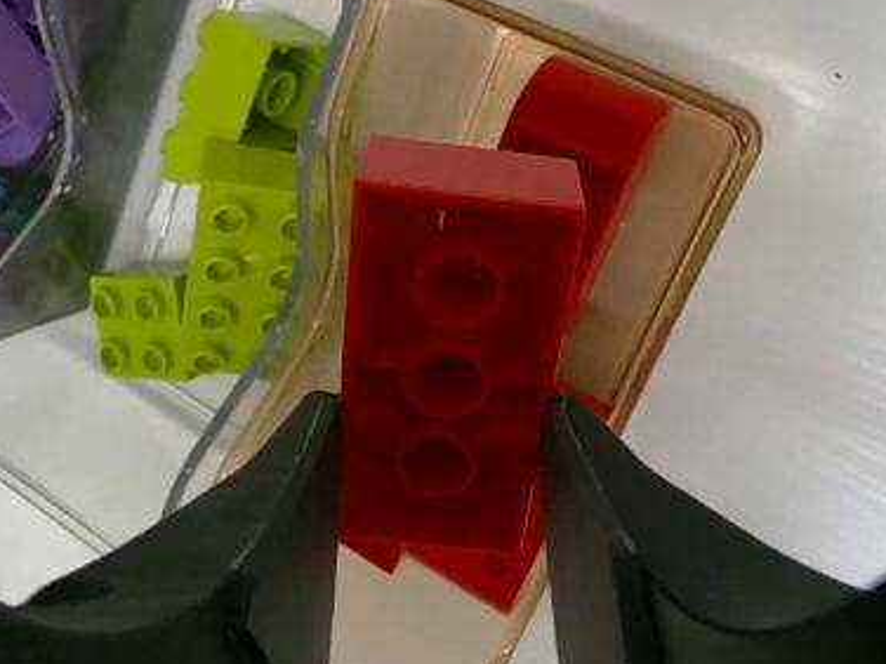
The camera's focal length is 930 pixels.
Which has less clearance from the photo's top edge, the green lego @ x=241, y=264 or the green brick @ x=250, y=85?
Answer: the green brick
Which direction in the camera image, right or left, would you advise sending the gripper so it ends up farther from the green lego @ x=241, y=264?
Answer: right
